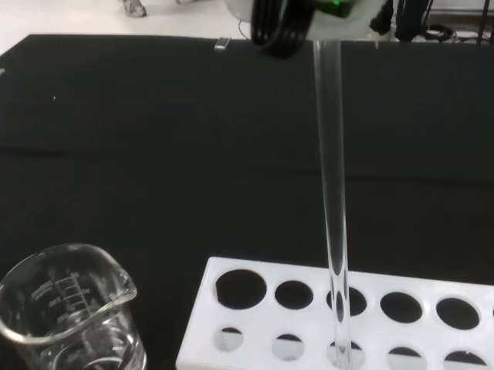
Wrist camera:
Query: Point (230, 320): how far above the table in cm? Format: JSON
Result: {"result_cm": 8.8}
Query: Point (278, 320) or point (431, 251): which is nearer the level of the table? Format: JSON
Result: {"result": "point (431, 251)"}
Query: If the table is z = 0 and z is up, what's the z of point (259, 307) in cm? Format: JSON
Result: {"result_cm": 8.8}
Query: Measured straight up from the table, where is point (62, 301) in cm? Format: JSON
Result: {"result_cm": 5.4}
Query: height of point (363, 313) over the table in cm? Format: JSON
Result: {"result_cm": 8.8}
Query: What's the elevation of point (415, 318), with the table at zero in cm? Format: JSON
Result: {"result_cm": 8.4}
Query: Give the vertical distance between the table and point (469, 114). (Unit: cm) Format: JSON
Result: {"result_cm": 0.0}
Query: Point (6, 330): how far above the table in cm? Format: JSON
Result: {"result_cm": 9.5}
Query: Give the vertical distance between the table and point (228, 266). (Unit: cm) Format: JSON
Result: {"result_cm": 8.7}
